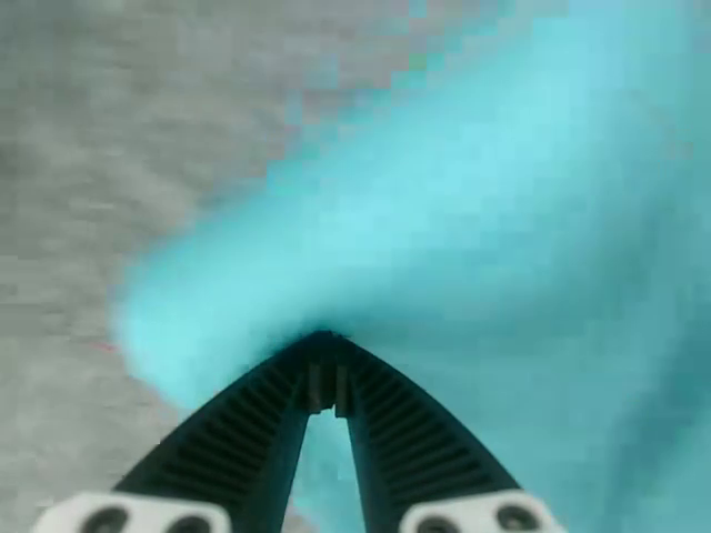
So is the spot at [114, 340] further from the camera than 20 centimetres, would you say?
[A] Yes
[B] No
B
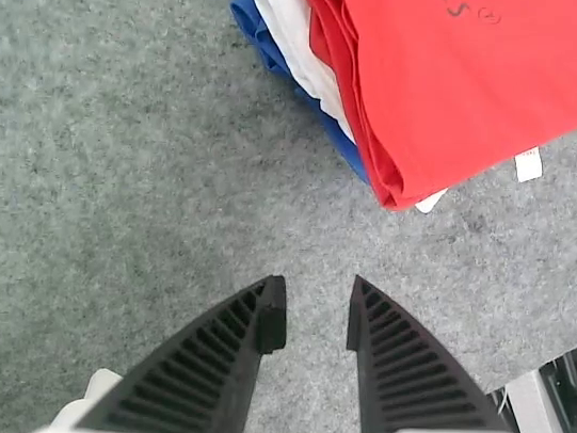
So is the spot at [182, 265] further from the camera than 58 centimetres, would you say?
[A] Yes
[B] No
B
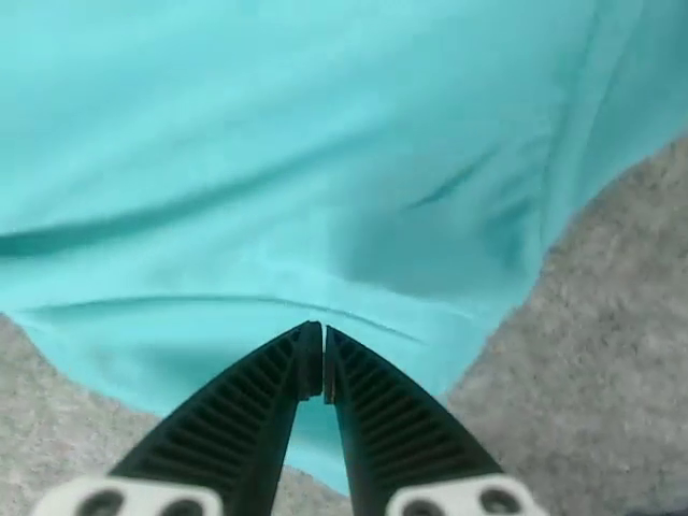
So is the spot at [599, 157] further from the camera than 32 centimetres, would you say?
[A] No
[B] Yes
A
